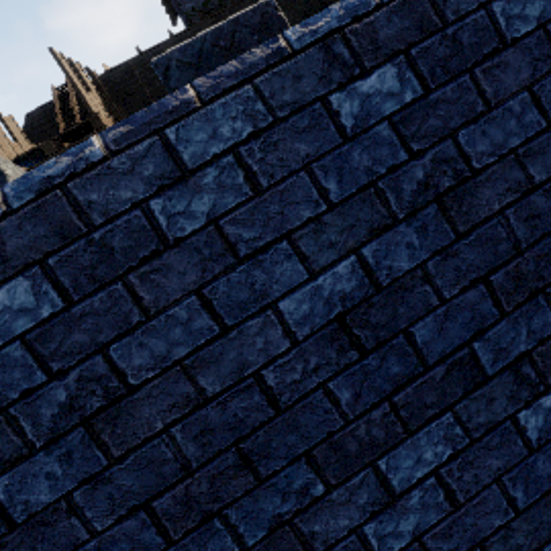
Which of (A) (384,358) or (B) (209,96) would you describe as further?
(A) (384,358)

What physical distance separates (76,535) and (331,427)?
3.13ft

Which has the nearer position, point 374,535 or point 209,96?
point 209,96

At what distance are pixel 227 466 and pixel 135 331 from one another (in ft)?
2.00

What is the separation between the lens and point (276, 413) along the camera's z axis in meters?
2.61

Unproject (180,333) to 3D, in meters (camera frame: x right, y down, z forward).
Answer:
(-0.32, 0.19, 2.55)

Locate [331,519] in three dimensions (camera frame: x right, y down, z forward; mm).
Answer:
(243, 926, 2683)

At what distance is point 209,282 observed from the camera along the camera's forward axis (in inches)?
99.2

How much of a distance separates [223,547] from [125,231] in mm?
1234

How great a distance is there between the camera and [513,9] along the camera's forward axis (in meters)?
2.36

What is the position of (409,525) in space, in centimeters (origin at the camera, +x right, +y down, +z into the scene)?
(55, 98, 270)

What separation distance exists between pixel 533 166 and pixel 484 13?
65 centimetres

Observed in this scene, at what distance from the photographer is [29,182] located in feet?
8.07

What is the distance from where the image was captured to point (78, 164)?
2442mm

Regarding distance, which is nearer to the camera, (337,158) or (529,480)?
(337,158)

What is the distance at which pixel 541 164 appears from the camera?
247 centimetres

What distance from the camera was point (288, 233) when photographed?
98.2 inches

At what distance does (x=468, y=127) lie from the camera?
2.44 m

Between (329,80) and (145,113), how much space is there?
2.20 ft

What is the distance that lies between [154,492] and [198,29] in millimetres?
27615

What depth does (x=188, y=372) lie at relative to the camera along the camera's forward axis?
2.57m
